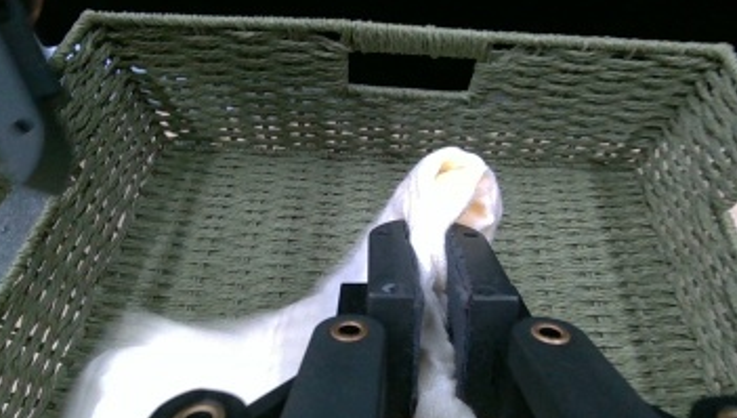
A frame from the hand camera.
Input: am i right that the point at <450, 362> is further from camera than the point at <504, 223>
Output: No.
Input: Hey, which is nearer the camera, the point at <78, 219> or the point at <580, 190>? Answer in a sentence.
Output: I'd say the point at <78, 219>.
Input: what is distance between the point at <504, 223> and the point at <502, 120>
Answer in centimeters. Tell me briefly.
Output: Looks like 7.3 cm.
Input: Where along the depth axis is the point at <208, 187>, counting from the camera (centimeters)? Tell me briefly.
Output: Depth: 33.6 cm.
Input: How far is the point at <502, 120> from where the picture was taken (centimeters)? Tell me briefly.
Output: Close to 32.3 cm.
Input: Give the depth of the point at <303, 255> relative to the camera. Answer in centimeters. Tell me briefly.
Output: 30.6 cm, roughly.
